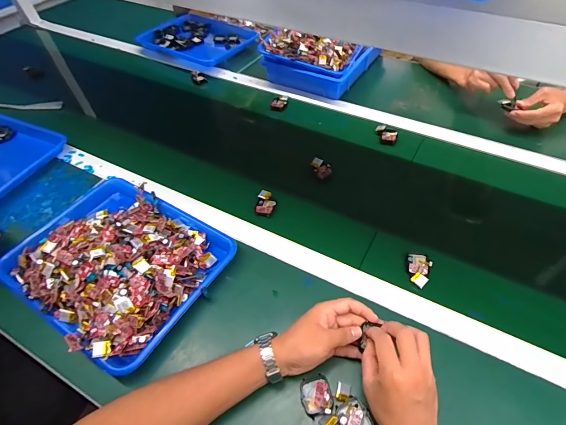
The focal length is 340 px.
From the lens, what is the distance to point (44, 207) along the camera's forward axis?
69.9 cm

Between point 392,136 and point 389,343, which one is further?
point 392,136

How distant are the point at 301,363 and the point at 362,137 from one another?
532 millimetres

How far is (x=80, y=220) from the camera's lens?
640mm

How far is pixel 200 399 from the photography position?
0.40 meters

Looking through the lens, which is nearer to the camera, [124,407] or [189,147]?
[124,407]

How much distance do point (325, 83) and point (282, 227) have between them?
410 mm

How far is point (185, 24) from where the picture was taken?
1.12 metres

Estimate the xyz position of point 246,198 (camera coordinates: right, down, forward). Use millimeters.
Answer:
(-77, -32, 755)

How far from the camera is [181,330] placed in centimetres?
51.6

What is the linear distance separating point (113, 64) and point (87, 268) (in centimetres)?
131.7

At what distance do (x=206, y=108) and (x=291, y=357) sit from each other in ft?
6.45

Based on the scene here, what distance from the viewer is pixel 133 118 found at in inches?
70.30

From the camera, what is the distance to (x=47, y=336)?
702 millimetres

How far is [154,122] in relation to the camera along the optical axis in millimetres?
1929

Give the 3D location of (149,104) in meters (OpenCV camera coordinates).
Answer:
(-0.694, -0.564, 1.838)

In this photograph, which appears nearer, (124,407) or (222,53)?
(124,407)

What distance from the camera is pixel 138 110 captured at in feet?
5.88

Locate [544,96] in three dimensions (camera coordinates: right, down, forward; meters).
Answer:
(0.564, -0.250, 0.670)

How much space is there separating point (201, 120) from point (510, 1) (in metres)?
2.10

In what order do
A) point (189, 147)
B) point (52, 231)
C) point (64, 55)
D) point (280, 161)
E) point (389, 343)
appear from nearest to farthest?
point (389, 343) → point (52, 231) → point (280, 161) → point (64, 55) → point (189, 147)

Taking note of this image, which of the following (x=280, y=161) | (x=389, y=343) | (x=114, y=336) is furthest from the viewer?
(x=280, y=161)

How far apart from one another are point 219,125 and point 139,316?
1.97 metres
